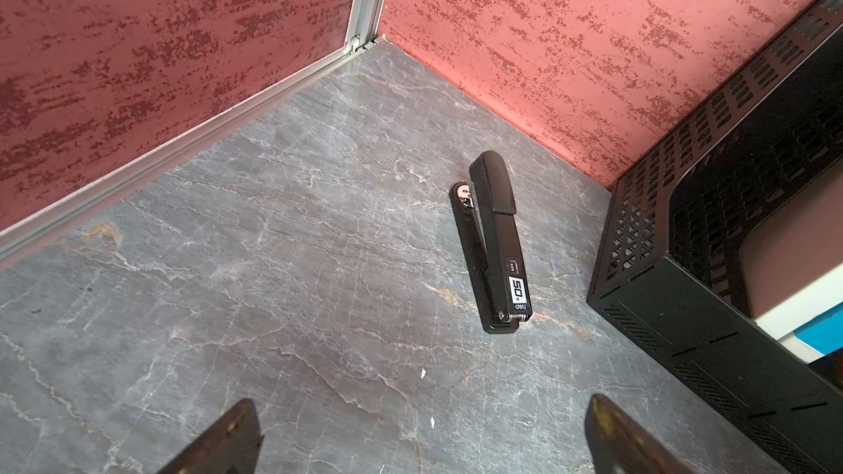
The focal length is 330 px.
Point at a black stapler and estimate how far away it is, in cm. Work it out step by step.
Position in the image: (482, 203)
Edges: (473, 162), (514, 331)
Size in the image = sqrt((514 - 473)^2 + (331 - 162)^2) = 174 px
Real size: about 14.5 cm
Depth = focal length * real size / size in the image = 330 * 14.5 / 174 = 27.5 cm
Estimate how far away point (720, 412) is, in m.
0.317
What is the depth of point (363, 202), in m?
0.297
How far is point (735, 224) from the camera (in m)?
0.355
